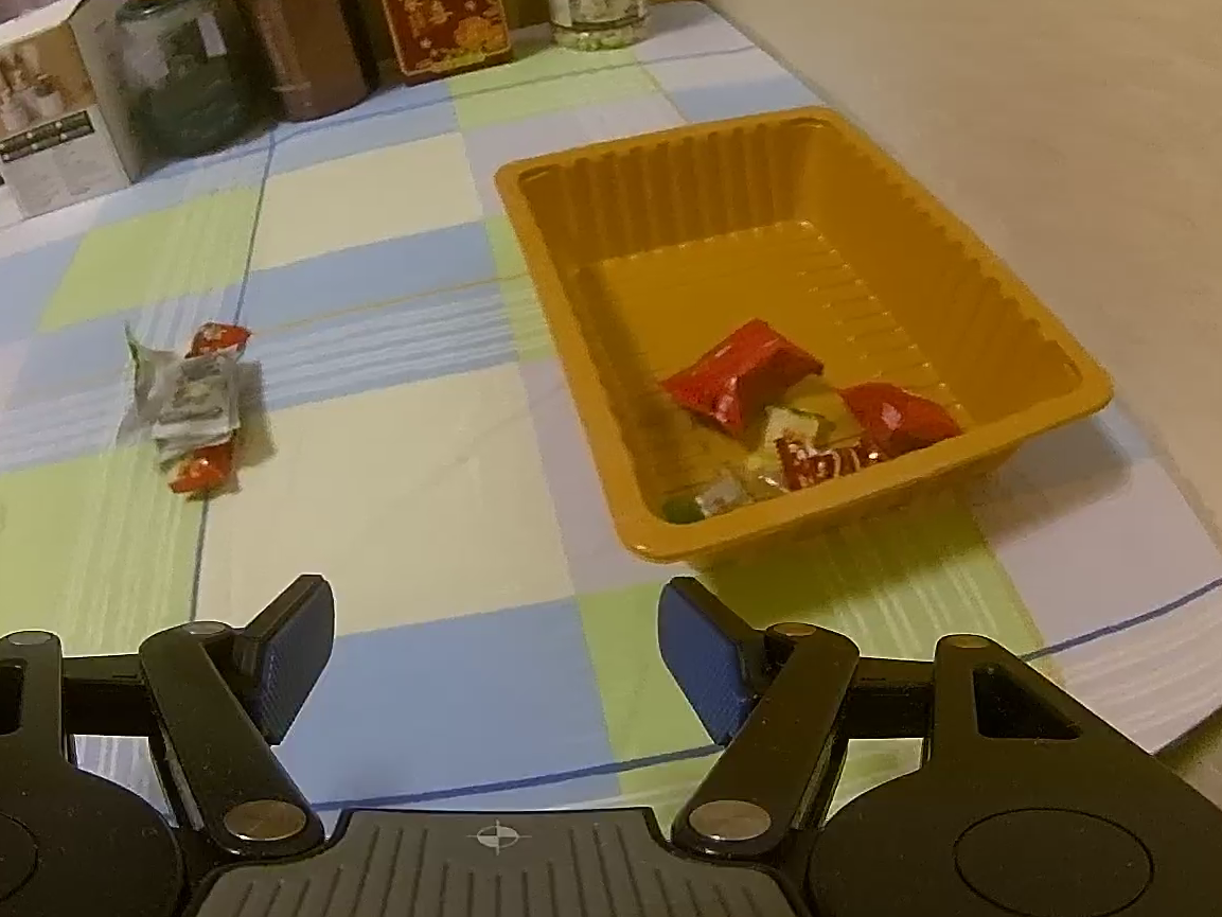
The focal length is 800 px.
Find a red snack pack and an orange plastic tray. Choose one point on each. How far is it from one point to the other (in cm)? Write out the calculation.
Red snack pack: at (754, 364), depth ~ 33.7 cm
Orange plastic tray: at (659, 240), depth ~ 45.6 cm
Offset across the image ~ 8.1 cm
Depth offset = 45.6 - 33.7 = 11.9 cm
Straight-line distance = sqrt(offset across the image**2 + depth offset**2) = sqrt(8.1**2 + 11.9**2) = 14.4 cm
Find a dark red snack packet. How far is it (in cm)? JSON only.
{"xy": [790, 451], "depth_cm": 31.0}
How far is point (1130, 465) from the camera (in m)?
0.29
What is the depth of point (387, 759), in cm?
27.5
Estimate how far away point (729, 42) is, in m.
0.67
